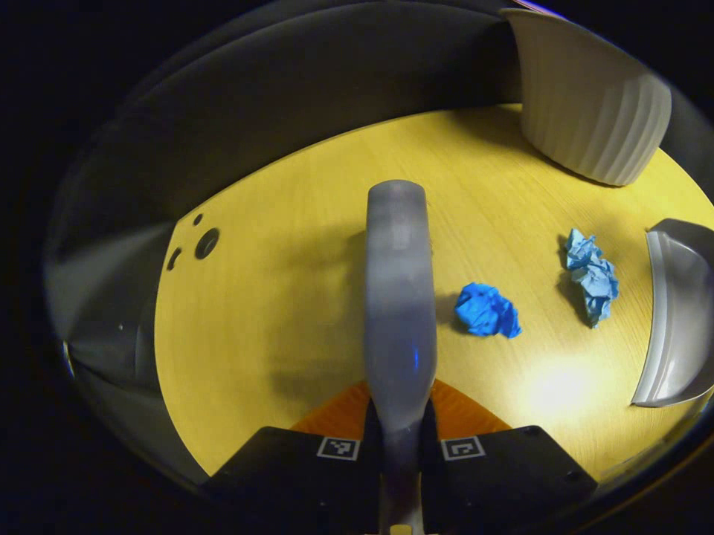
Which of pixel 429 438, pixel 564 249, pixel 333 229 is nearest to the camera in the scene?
pixel 429 438

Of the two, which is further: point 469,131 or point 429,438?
point 469,131

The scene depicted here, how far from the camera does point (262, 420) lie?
0.155m

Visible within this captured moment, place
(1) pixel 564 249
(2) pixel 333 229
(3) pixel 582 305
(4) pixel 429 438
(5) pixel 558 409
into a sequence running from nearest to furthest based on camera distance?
1. (4) pixel 429 438
2. (5) pixel 558 409
3. (3) pixel 582 305
4. (1) pixel 564 249
5. (2) pixel 333 229

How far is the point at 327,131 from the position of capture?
0.865ft

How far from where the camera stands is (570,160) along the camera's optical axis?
0.501 feet

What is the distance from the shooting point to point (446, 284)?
16.0 cm

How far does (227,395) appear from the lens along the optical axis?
0.175 m

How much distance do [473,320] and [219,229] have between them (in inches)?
12.34

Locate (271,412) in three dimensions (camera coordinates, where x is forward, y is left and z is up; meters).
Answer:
(0.156, 0.079, -0.135)

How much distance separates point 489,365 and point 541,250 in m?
0.110

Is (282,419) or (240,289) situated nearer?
(282,419)

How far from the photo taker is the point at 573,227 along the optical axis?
0.141m

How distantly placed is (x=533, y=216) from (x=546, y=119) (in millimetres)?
144

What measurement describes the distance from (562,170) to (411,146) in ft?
0.591

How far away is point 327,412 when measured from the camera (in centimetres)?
9.3

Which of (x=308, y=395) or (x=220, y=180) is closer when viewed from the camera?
(x=308, y=395)

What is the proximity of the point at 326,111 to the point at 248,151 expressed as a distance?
0.113 metres

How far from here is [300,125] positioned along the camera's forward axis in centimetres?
23.8

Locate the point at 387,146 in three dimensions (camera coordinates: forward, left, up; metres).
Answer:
(0.251, -0.031, 0.165)

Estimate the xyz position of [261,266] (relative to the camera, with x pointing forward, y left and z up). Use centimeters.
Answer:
(22.4, 9.6, 0.2)

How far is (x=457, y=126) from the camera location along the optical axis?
23.9cm

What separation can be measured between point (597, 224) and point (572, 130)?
11.8 cm
